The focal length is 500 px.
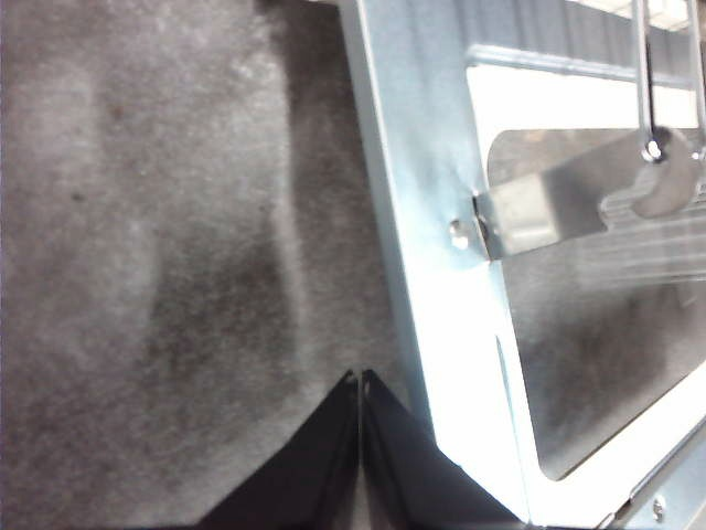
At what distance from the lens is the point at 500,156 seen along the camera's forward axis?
16.8 cm

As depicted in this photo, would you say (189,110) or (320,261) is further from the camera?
(320,261)

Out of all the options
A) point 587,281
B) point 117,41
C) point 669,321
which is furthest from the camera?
point 669,321

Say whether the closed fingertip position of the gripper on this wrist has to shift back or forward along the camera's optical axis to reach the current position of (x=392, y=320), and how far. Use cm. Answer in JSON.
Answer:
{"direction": "forward", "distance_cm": 2.8}

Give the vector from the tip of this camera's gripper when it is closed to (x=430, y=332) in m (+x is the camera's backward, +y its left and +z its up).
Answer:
(-0.004, -0.017, 0.013)

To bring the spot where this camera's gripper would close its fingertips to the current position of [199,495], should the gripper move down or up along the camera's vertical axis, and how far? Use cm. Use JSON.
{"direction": "down", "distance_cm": 2.3}

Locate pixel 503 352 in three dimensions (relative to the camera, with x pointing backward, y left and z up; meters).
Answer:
(-0.148, -0.042, -0.026)

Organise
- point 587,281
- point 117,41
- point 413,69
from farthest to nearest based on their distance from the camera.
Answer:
point 587,281
point 413,69
point 117,41

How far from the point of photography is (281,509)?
7.5 centimetres

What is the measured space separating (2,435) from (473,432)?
0.10 metres

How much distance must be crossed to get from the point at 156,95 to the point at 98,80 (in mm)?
12

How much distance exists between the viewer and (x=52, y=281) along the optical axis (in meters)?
0.10

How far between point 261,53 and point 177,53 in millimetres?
22

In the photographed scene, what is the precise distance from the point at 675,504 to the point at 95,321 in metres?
0.19

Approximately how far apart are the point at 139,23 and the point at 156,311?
0.06 meters

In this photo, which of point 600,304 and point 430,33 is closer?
point 430,33

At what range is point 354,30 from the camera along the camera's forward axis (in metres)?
0.13

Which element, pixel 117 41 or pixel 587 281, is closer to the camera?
pixel 117 41

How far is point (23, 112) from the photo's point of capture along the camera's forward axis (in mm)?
98

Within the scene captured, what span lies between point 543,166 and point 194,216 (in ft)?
0.41

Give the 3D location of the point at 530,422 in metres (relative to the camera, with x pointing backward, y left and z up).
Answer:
(-0.161, -0.054, -0.050)

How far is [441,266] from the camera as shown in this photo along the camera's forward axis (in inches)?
5.17

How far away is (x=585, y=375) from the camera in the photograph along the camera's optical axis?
19.9 cm

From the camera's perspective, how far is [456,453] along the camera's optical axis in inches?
5.04

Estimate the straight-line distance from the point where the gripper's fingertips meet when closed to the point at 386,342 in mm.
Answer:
29

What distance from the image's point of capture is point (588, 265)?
214 millimetres

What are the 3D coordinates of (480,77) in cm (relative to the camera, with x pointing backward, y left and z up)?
(-15.8, -3.7, 5.9)
